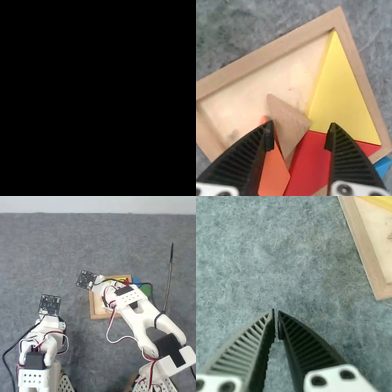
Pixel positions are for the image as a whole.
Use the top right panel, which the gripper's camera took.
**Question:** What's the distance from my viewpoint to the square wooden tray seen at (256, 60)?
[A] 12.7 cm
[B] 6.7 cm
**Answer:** [A]

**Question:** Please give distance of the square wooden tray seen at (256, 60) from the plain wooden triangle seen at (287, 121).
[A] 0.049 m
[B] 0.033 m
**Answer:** [A]

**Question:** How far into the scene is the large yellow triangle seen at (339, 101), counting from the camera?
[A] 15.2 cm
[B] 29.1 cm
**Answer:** [A]

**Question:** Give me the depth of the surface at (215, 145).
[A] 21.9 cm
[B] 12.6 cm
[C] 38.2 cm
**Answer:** [B]

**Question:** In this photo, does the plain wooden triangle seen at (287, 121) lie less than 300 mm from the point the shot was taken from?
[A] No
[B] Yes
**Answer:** [B]

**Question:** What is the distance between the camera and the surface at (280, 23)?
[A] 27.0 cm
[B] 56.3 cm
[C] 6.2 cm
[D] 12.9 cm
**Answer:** [D]

